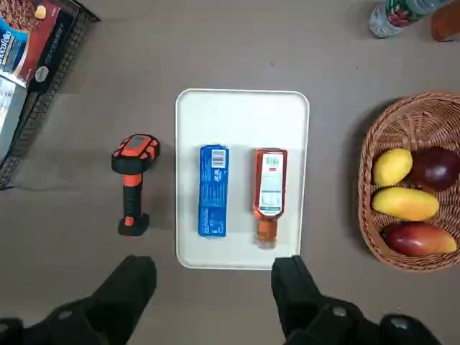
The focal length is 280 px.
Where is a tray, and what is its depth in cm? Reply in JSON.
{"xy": [245, 120], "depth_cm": 56.4}
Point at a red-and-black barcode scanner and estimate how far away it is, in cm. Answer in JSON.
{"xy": [133, 158], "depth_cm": 49.2}
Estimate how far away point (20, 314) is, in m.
0.640
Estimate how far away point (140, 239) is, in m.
0.608
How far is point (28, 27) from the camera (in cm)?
48.9
